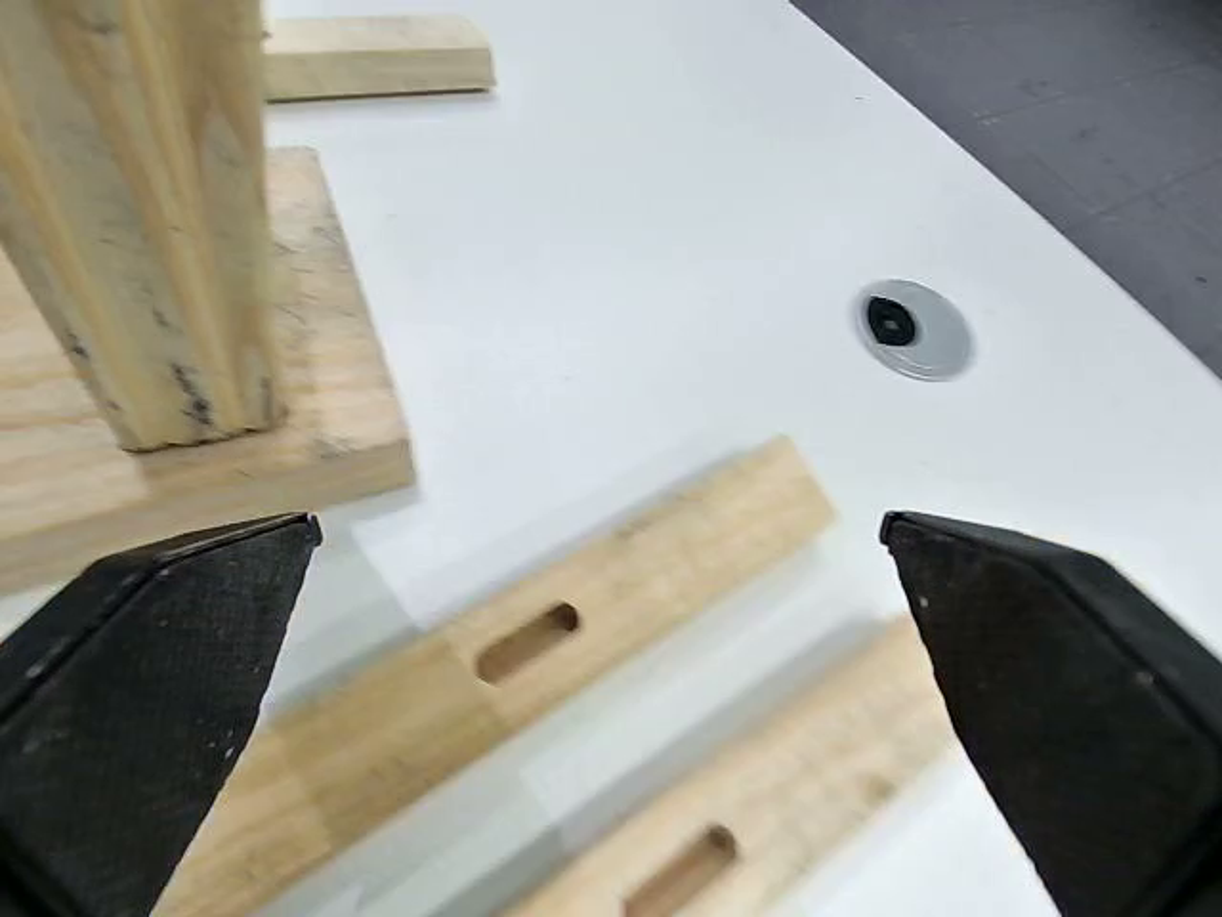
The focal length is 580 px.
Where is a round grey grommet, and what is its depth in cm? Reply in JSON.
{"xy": [909, 325], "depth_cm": 26.1}
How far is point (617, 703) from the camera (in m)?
0.170
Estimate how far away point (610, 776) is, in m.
0.162
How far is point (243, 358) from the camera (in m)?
0.139
